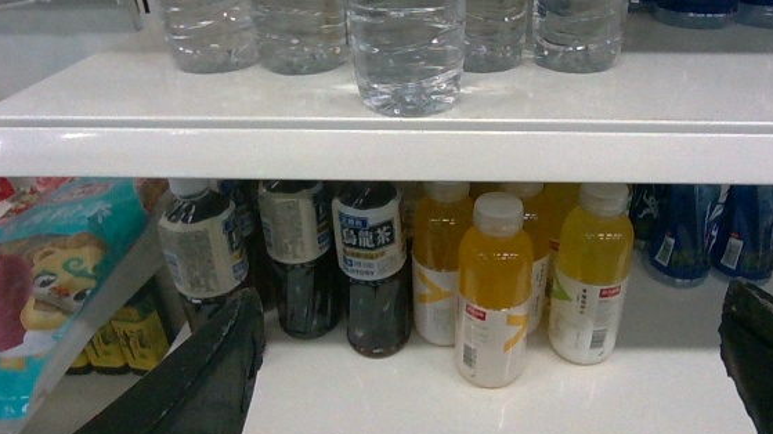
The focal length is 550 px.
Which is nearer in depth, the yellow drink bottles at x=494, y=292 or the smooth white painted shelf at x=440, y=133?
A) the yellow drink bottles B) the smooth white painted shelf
B)
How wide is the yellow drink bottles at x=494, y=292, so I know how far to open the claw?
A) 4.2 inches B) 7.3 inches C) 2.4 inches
C)
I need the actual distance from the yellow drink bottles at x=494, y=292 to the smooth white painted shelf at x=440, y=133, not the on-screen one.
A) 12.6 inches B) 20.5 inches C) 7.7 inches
C)
